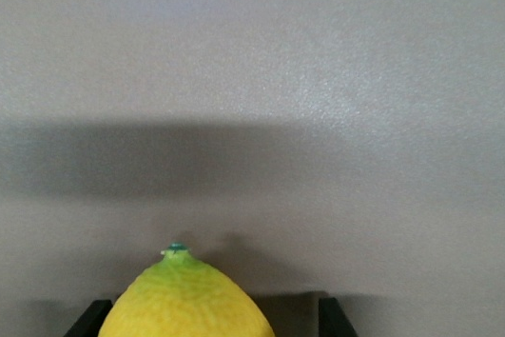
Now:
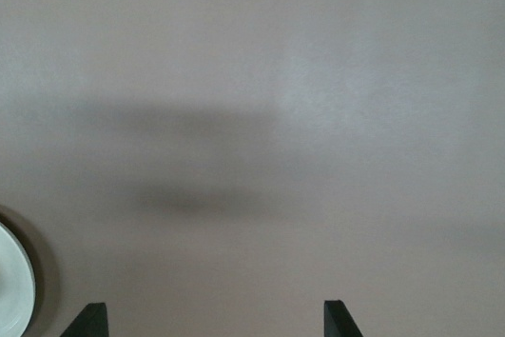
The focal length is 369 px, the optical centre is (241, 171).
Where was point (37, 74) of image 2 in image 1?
out of view
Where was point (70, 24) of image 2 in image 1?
out of view
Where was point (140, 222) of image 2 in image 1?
out of view
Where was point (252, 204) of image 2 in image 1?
[73, 136]
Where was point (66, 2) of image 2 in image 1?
out of view
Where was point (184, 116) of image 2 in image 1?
out of view
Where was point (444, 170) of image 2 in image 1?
out of view
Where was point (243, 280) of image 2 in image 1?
out of view
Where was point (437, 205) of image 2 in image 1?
out of view
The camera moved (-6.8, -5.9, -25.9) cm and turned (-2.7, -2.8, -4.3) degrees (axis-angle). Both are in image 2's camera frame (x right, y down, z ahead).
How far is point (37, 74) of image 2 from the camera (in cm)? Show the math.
In image 1: out of view, so can't triangulate
Depth ≈ 39.1 cm
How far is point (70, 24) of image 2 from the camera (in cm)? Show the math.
In image 1: out of view, so can't triangulate
Depth ≈ 37.9 cm
